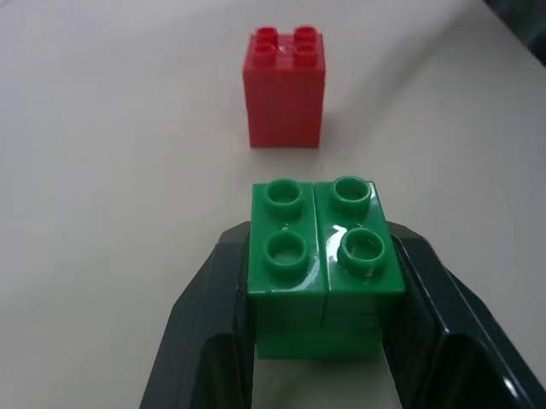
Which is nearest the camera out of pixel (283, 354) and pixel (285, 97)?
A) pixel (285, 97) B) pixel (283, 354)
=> B) pixel (283, 354)
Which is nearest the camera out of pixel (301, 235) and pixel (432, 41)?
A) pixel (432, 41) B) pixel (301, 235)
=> B) pixel (301, 235)
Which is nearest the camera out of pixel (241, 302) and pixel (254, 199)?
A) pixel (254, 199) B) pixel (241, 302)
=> B) pixel (241, 302)
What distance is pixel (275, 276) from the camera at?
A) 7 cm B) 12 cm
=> A) 7 cm
